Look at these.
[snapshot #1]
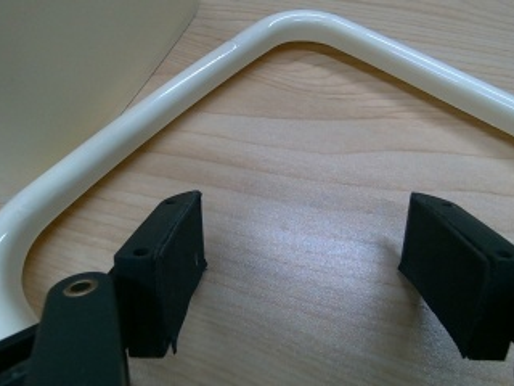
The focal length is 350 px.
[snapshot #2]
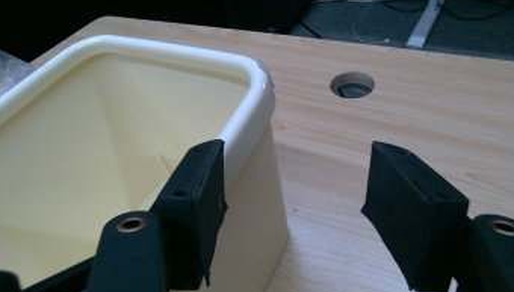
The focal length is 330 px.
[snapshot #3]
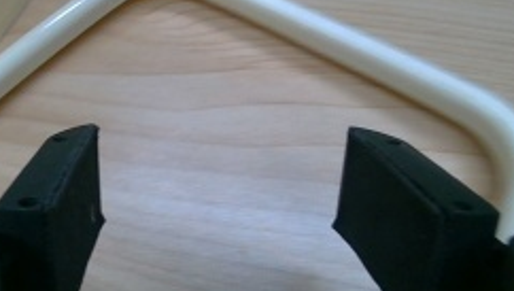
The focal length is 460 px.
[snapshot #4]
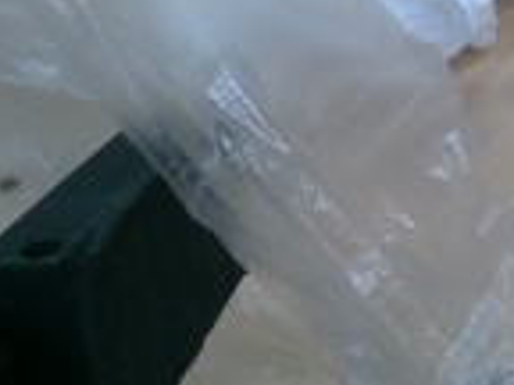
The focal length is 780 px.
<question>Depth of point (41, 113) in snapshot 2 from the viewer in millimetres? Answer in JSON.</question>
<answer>{"value_mm": 219}</answer>
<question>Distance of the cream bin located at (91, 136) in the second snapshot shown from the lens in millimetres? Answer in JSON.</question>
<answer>{"value_mm": 250}</answer>
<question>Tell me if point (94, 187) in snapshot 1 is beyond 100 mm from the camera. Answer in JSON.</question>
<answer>{"value": true}</answer>
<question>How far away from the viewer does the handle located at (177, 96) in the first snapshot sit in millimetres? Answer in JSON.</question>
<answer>{"value_mm": 132}</answer>
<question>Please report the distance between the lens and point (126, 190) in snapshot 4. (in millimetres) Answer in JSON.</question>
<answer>{"value_mm": 82}</answer>
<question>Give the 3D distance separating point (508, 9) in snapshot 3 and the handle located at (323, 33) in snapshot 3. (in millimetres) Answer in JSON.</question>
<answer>{"value_mm": 79}</answer>
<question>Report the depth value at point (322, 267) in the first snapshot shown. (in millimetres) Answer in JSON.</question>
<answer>{"value_mm": 105}</answer>
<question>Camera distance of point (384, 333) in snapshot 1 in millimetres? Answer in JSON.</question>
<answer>{"value_mm": 95}</answer>
